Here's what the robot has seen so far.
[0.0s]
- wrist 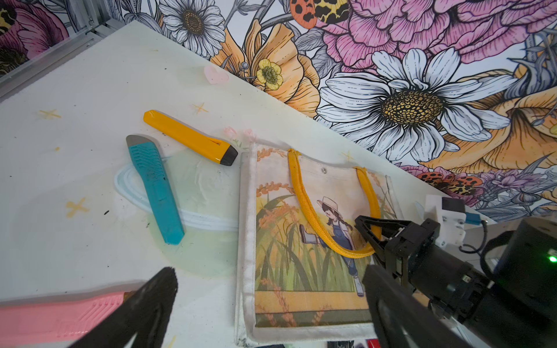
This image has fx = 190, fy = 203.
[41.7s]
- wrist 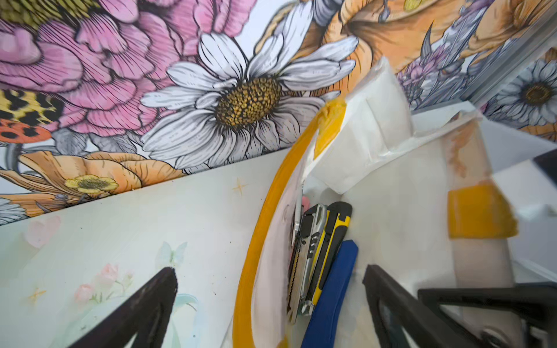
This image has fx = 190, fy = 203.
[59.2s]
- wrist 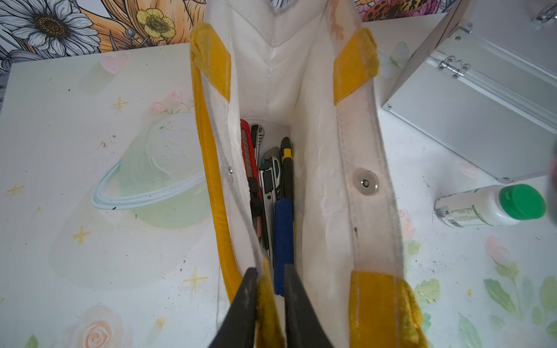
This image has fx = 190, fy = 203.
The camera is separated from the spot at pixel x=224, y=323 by 6.3 centimeters.
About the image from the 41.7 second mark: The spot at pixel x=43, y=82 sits 18.7 centimeters from the camera.
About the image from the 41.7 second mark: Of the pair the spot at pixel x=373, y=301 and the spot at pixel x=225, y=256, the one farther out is the spot at pixel x=225, y=256.
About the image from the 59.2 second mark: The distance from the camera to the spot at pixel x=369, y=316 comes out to 10.6 centimeters.
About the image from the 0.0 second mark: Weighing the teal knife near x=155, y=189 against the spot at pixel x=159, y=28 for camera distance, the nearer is the teal knife near x=155, y=189.
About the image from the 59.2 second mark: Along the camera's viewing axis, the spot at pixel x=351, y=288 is 12.0 centimeters out.
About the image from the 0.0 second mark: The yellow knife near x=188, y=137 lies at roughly 30.1 centimeters from the camera.
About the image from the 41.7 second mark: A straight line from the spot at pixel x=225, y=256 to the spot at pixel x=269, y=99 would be 24.0 centimeters long.
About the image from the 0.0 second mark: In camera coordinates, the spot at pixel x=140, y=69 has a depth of 34.1 centimeters.
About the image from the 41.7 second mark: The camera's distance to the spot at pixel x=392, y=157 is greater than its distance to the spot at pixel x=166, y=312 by 13.4 centimeters.
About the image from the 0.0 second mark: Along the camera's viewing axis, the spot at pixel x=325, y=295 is 23.7 centimeters out.
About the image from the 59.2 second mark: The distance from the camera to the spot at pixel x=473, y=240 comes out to 32.3 centimeters.
